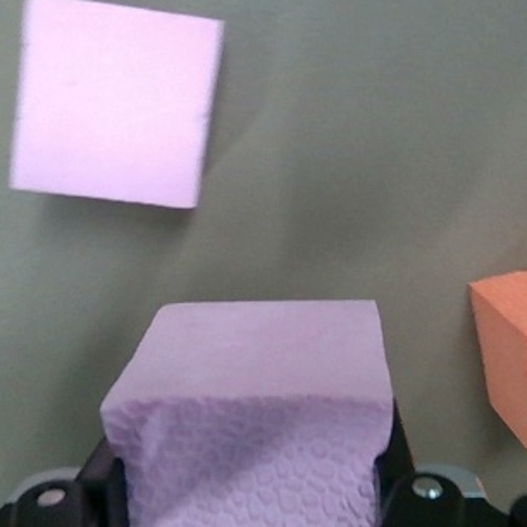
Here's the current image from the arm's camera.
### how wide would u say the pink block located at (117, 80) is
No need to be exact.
About 6cm, judging by the image.

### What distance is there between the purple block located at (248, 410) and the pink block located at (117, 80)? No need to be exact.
roughly 12cm

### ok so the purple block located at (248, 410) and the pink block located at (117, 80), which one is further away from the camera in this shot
The pink block is more distant.

